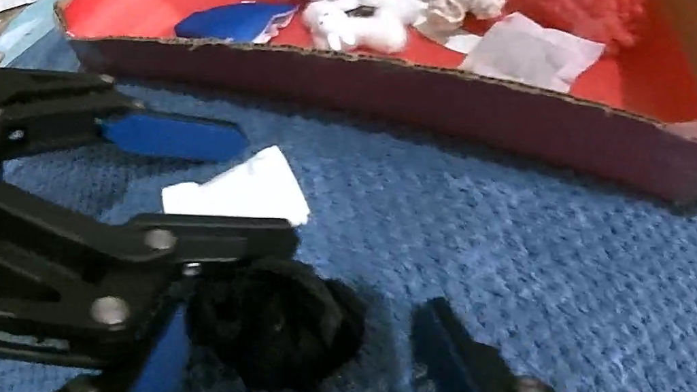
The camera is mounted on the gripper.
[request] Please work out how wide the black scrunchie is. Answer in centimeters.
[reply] Roughly 4.6 cm.
